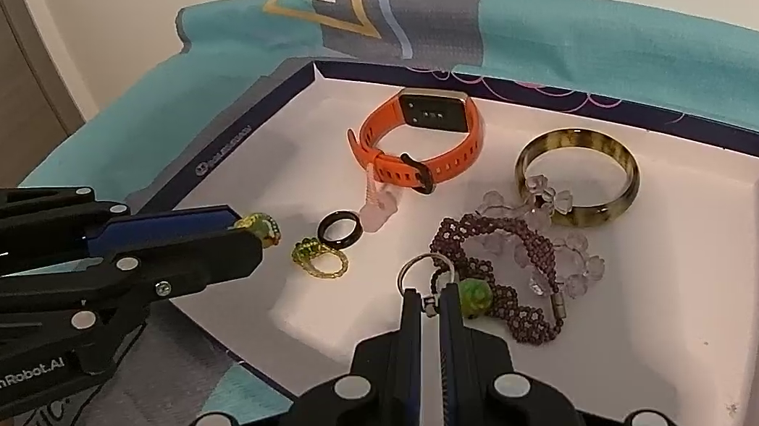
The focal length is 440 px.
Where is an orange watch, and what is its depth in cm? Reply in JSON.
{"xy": [450, 111], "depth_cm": 24.1}
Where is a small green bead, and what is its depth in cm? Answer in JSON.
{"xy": [474, 291], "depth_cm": 16.4}
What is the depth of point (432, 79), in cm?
25.3
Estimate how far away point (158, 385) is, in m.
0.162
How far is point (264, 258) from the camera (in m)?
0.206
